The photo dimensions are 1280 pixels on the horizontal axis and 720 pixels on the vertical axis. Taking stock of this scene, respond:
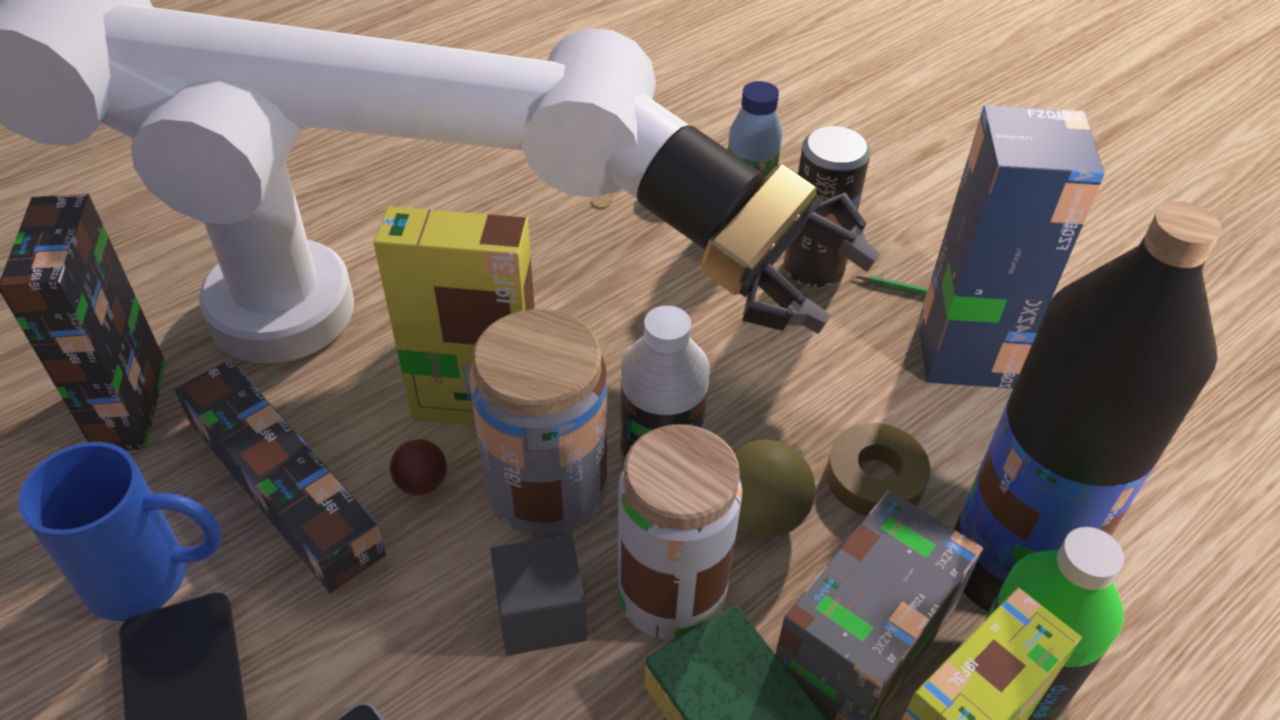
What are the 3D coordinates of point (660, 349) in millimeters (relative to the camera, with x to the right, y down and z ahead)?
(13, -7, 704)

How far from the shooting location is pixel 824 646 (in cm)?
62.5

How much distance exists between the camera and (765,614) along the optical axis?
0.727m

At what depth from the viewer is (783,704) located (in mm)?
647

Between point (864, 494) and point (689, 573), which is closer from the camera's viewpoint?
point (689, 573)

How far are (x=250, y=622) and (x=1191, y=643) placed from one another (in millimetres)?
616

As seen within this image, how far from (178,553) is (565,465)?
0.261 m

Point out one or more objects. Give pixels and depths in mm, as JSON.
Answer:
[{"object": "ball", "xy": [773, 488], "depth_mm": 721}]

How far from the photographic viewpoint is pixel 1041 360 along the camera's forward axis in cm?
59.1

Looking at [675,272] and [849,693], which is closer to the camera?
[849,693]

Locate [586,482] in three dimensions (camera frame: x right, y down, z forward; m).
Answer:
(-0.036, 0.082, 0.731)

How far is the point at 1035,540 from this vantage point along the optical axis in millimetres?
661

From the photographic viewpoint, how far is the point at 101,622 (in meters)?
0.714

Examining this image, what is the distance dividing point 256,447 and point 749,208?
1.268ft

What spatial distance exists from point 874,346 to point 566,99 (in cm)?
31.8

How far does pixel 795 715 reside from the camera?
0.642 m

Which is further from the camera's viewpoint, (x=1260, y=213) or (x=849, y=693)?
(x=1260, y=213)

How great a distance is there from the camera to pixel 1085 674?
0.614 meters
